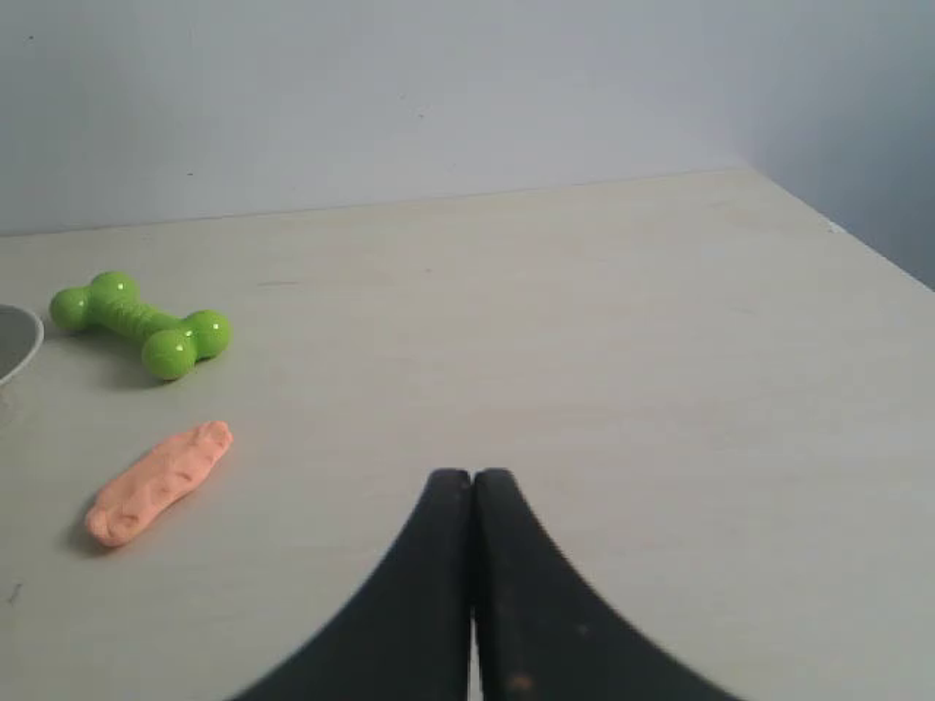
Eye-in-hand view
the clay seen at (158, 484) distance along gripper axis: 21 centimeters
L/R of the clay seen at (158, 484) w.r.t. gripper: left
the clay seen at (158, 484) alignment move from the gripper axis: left by 15 centimeters, then down by 13 centimeters
